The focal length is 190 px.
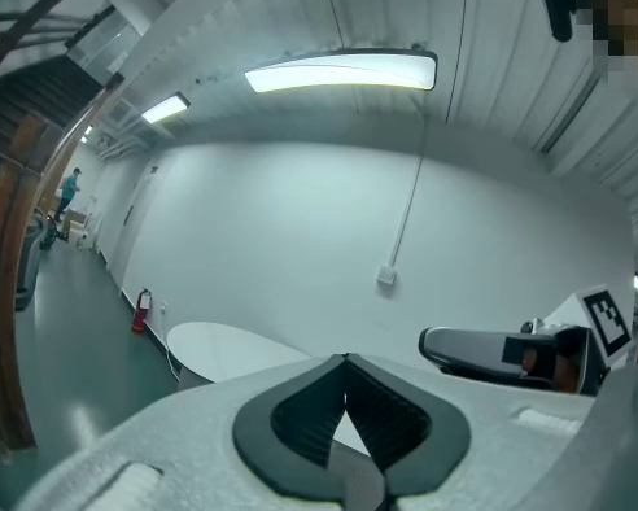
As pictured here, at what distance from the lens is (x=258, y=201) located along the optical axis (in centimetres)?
149.9

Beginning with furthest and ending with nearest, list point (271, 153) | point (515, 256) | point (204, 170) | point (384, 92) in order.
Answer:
point (204, 170) > point (271, 153) > point (384, 92) > point (515, 256)

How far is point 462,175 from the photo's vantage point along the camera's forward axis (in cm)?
99.2

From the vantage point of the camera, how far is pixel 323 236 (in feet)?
3.981

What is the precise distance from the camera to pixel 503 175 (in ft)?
2.919

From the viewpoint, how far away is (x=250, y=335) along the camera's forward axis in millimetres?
1091

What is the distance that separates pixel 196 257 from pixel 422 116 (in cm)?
217.5

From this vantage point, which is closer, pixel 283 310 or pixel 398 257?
pixel 398 257

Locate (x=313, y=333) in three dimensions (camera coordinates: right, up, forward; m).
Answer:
(-0.041, -0.453, 1.088)

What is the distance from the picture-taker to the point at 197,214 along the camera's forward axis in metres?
1.778

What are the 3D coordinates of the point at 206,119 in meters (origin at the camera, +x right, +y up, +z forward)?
(-1.596, 1.843, 2.275)

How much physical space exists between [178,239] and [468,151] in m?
2.612

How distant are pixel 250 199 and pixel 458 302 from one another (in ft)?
5.283

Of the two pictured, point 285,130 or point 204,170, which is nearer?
point 285,130

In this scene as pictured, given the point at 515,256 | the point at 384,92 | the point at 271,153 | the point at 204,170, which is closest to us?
the point at 515,256

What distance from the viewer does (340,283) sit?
3.611 ft

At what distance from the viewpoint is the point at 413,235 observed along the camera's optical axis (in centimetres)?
101.8

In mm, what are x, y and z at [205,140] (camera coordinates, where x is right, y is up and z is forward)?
(-1476, 1441, 2181)

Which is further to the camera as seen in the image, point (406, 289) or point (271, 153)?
point (271, 153)

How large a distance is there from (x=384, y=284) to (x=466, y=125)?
137.3cm

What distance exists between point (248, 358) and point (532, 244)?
5.405 feet

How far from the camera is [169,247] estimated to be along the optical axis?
185.2cm

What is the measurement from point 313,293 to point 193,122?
122.26 inches
